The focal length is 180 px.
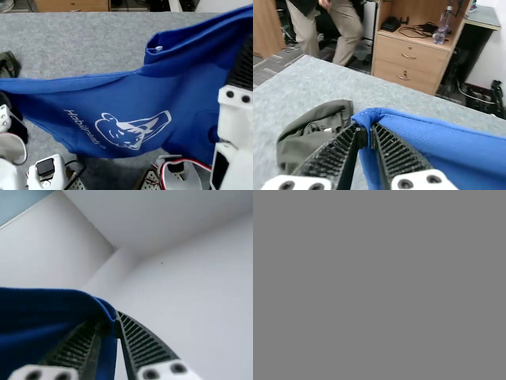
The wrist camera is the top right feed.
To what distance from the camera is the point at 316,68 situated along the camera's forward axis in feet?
2.260

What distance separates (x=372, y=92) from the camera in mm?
591

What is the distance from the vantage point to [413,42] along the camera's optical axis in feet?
3.777

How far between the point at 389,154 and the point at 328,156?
31 millimetres

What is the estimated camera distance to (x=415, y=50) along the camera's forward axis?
46.43 inches

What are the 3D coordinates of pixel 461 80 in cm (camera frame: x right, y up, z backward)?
(72.3, 10.2, -150.4)

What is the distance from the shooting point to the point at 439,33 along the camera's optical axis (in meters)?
1.134

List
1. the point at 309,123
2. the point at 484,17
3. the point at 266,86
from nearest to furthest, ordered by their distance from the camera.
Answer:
the point at 309,123 → the point at 266,86 → the point at 484,17

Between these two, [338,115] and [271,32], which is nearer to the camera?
[338,115]

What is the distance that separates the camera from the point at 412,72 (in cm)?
128.5

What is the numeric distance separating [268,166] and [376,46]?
1046 millimetres

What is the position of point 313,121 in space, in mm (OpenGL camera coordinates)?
(-167, -78, -492)

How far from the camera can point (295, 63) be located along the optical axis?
0.711m

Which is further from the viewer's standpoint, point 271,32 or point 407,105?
point 271,32

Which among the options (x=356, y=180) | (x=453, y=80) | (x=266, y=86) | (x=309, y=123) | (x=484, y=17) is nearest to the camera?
(x=356, y=180)

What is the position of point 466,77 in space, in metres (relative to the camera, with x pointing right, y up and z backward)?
(0.740, 0.125, -1.461)

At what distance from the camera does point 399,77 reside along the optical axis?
1.360 m

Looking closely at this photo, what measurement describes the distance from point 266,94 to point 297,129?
0.643ft

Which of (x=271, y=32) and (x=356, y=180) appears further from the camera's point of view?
(x=271, y=32)

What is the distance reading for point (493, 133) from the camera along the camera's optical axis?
48.0cm

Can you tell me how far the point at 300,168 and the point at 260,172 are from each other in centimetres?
40.1

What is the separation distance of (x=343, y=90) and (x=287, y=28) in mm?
2066

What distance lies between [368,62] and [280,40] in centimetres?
106.1
